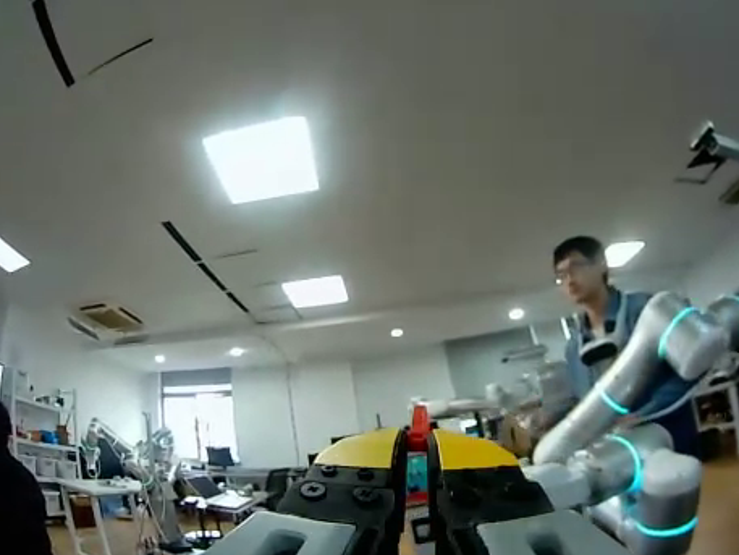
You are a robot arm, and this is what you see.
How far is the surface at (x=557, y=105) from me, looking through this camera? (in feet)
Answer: 5.4 feet
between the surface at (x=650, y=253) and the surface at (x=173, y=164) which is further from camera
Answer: the surface at (x=650, y=253)
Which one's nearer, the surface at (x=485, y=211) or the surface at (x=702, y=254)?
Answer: the surface at (x=485, y=211)
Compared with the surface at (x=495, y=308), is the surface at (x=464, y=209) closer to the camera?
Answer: yes
